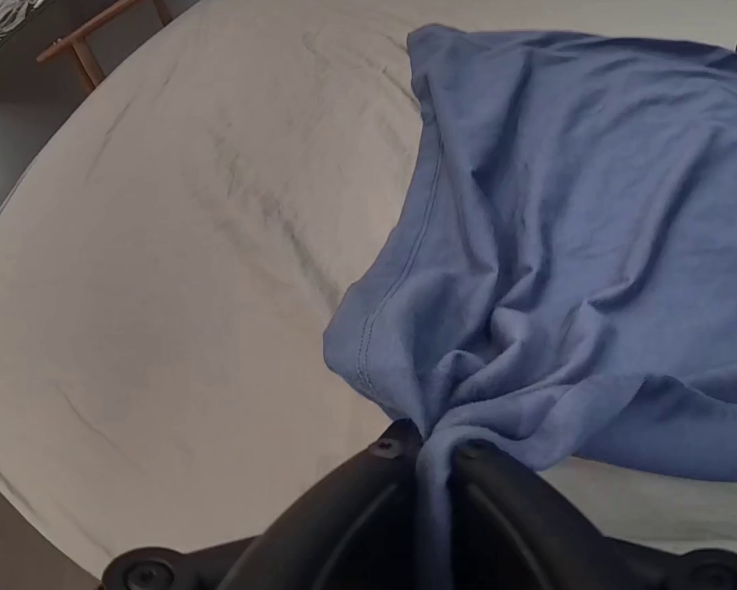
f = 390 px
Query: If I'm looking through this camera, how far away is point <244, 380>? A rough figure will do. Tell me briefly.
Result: It's about 22 centimeters away.
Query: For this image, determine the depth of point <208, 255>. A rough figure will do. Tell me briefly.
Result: About 28 centimeters.
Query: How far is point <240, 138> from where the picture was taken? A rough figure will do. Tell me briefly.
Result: About 35 centimeters from the camera.
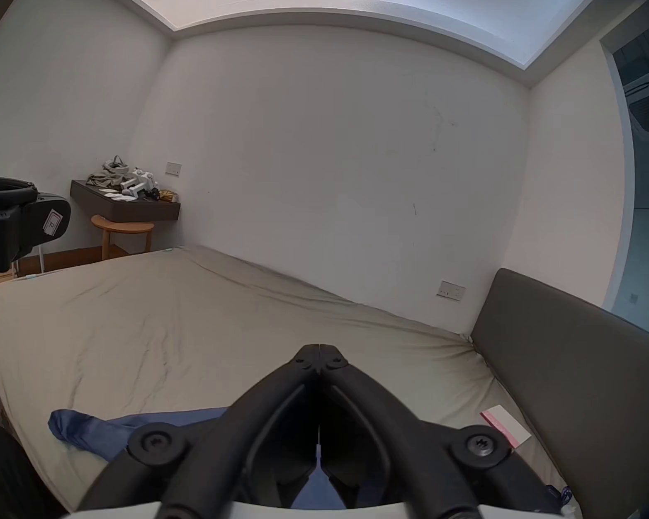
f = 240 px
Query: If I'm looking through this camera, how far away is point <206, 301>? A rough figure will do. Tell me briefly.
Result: It's about 91 centimeters away.
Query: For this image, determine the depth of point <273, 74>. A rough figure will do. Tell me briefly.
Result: About 130 centimeters.
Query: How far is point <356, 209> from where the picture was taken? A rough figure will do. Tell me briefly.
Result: About 136 centimeters from the camera.
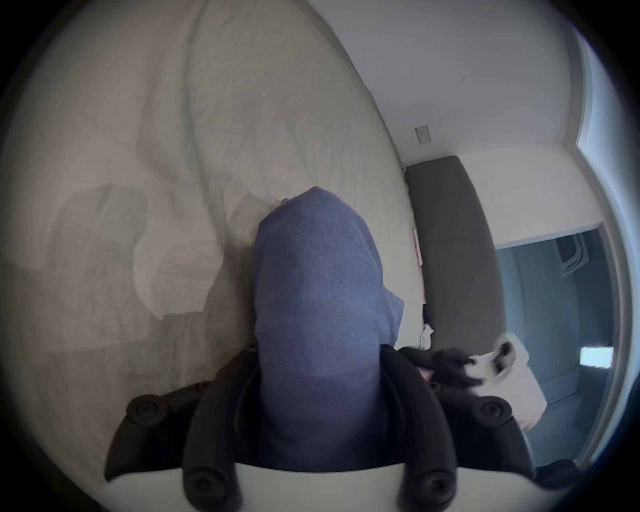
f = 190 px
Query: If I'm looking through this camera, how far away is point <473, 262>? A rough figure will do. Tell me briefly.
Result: It's about 88 centimeters away.
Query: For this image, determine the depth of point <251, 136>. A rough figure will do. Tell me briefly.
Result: About 11 centimeters.
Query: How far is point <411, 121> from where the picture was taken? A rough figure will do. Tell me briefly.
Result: About 101 centimeters from the camera.
